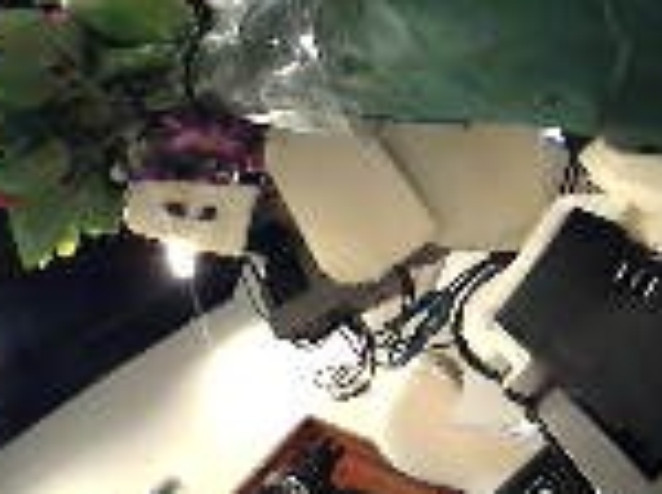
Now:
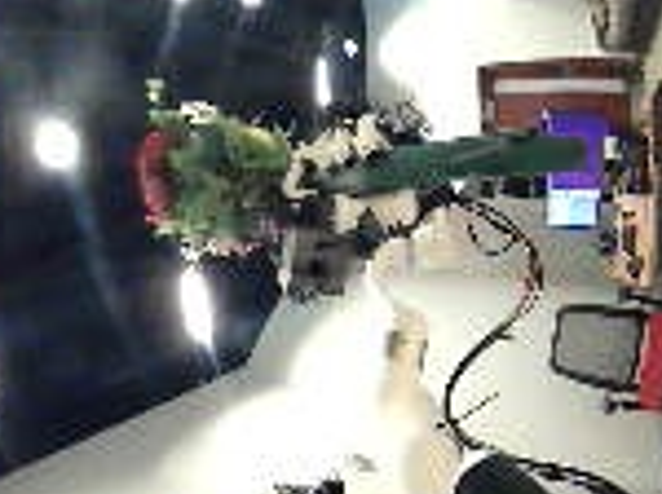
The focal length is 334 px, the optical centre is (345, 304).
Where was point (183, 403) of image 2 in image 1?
[173, 343]
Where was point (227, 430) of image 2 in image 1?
[220, 366]
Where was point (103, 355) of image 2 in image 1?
[87, 305]
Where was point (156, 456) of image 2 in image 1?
[152, 401]
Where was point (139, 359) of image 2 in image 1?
[125, 304]
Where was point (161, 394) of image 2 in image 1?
[150, 338]
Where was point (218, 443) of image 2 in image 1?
[212, 380]
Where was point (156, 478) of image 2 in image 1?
[154, 423]
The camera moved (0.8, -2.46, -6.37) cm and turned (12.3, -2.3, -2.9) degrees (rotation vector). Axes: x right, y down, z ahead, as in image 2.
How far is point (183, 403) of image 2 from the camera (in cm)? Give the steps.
In image 1: (173, 343)
Lens distortion: too large to triangulate
Depth ≈ 324.2 cm
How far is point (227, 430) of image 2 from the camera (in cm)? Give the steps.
In image 1: (220, 366)
Lens distortion: too large to triangulate
Depth ≈ 287.1 cm
